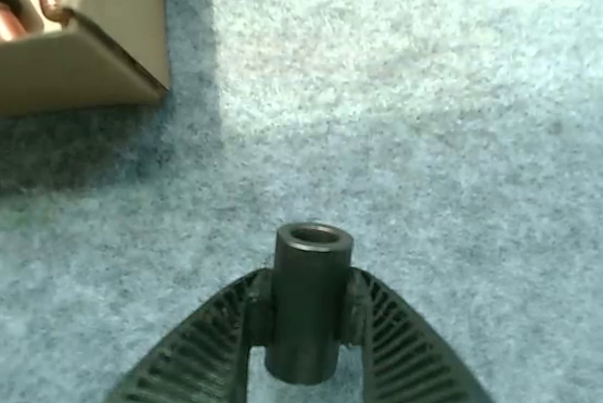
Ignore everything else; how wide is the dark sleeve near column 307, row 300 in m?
0.017 m.
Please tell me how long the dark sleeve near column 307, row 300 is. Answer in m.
0.039 m.
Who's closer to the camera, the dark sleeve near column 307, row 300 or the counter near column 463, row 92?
The dark sleeve.
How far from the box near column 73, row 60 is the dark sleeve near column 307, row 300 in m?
0.080 m.
